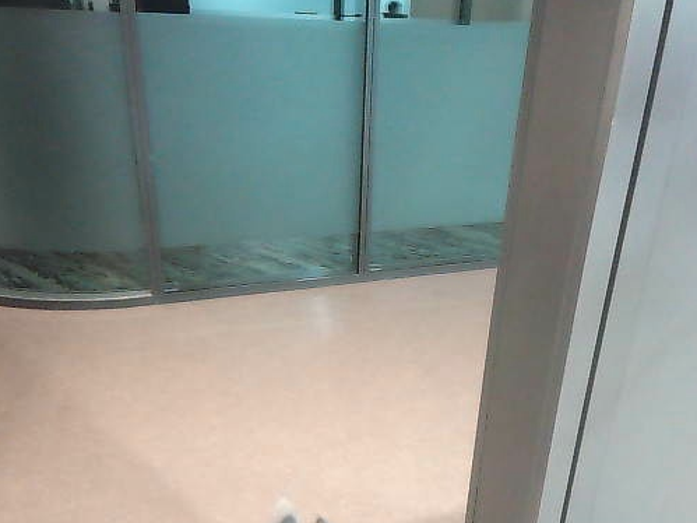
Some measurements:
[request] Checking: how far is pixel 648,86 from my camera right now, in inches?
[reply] 14.2 inches
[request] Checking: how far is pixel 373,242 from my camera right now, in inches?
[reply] 113.9 inches
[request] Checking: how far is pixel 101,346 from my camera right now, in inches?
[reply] 90.4 inches
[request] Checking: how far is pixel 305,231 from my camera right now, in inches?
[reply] 109.2 inches
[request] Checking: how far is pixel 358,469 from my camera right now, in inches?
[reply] 67.8 inches
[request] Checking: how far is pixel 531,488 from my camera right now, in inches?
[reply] 18.6 inches
